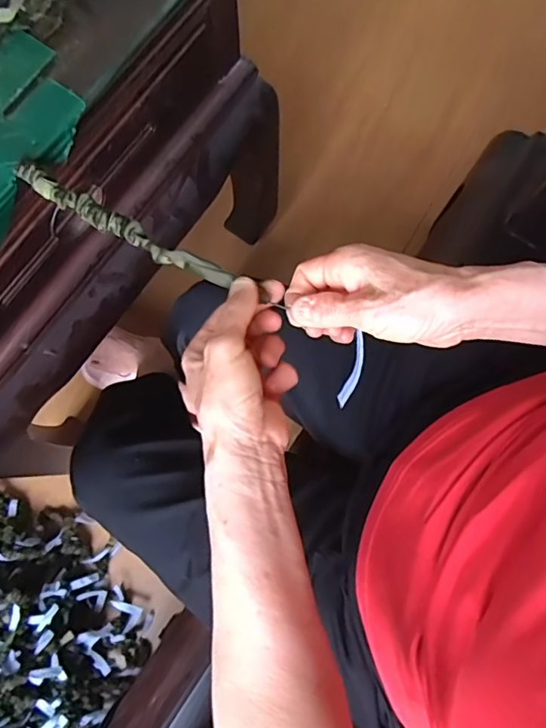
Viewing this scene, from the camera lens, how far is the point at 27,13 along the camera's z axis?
421mm

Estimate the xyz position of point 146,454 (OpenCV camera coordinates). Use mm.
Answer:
(-121, 87, 491)

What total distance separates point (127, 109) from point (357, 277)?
304 millimetres

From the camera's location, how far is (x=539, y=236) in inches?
22.81

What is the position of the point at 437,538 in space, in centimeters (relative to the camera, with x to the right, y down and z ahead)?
(10.3, 11.0, 32.3)

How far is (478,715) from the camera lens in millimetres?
197

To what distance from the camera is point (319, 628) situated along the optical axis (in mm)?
288

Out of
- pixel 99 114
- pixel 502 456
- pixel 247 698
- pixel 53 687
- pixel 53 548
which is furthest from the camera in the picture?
pixel 53 548

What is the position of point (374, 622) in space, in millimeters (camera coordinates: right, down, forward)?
(73, 186, 370)

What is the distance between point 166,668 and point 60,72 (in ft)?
2.170

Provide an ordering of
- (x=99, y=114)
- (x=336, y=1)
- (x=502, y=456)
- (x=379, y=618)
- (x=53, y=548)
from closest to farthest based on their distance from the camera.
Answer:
(x=502, y=456), (x=379, y=618), (x=99, y=114), (x=53, y=548), (x=336, y=1)

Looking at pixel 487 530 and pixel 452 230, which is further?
pixel 452 230

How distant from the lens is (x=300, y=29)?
1152 mm

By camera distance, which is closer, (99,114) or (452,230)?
(99,114)

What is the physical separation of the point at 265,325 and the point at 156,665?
550 mm

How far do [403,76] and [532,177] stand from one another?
2.530 feet

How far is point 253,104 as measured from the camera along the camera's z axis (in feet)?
2.065

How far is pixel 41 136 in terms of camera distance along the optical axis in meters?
0.399

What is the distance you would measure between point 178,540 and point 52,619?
0.489 m

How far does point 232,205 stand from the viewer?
941 millimetres

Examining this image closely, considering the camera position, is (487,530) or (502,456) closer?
(487,530)

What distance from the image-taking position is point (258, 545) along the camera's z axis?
0.286 metres

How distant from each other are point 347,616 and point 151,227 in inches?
18.00
